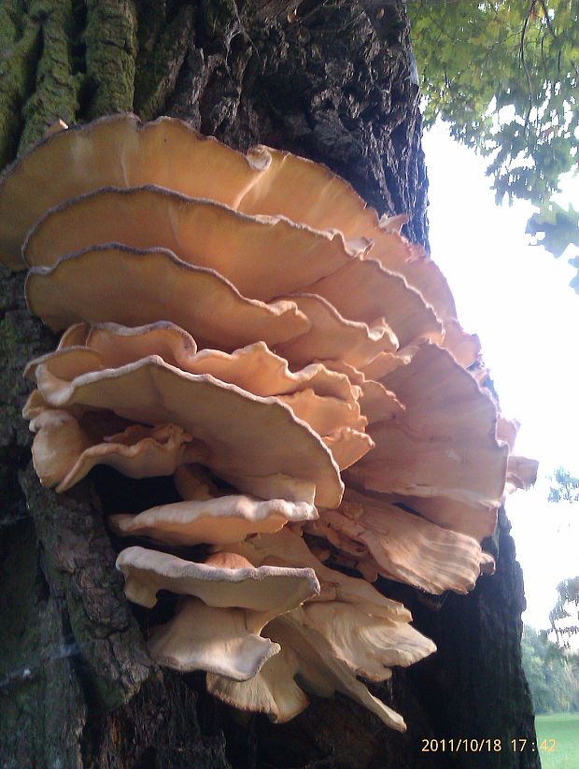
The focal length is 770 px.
Operator: The spot at pixel (448, 554) is how far from the camera (millimetres)? Tell me briefly.
Robot: 710 mm, roughly.
Operator: The cream colored mushroom cap located at (193, 236) is how far from the camera (millimetres)? Tell me briefly.
Robot: 606 mm, roughly.
Operator: The spot at pixel (420, 325) is how far from the camera (millimetres)? Tell me briefly.
Robot: 715 mm, roughly.
Operator: The spot at pixel (317, 415) is how far from the camera (millimetres)? Tell me briefly.
Robot: 619 mm, roughly.
Operator: The spot at pixel (259, 431) is how far from the camera (millimetres)? Tell me briefly.
Robot: 573 mm, roughly.
Operator: how far between the cream colored mushroom cap located at (193, 236) and the spot at pixel (448, 554)
Measure in millimetres. Tell me briefly.
Robot: roughly 365 mm
